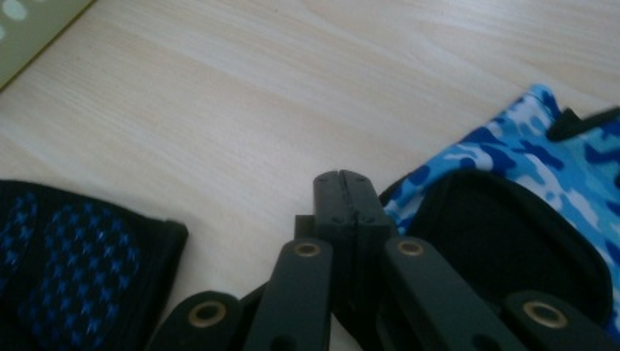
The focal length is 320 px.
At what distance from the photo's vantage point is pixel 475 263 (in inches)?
3.43

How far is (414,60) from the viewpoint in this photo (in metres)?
0.145

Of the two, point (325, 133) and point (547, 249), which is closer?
point (547, 249)

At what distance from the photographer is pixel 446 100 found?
0.135m

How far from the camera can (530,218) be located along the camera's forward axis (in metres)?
0.088

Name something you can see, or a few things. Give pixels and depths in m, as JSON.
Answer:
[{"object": "blue camouflage glove", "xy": [513, 167], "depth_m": 0.095}]

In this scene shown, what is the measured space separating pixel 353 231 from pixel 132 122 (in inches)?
5.05

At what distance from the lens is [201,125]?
148mm

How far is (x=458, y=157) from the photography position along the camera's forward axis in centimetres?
9.7

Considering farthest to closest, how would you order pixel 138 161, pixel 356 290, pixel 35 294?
pixel 138 161, pixel 35 294, pixel 356 290

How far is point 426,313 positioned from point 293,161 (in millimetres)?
90

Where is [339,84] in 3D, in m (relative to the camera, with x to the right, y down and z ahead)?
(0.014, -0.042, 0.146)

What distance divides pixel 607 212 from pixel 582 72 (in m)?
0.062

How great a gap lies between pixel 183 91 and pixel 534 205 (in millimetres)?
151

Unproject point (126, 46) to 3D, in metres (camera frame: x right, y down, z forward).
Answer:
(-0.101, -0.072, 0.174)

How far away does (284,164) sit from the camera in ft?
0.438

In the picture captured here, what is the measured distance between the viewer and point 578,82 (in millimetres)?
129

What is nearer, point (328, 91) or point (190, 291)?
point (190, 291)
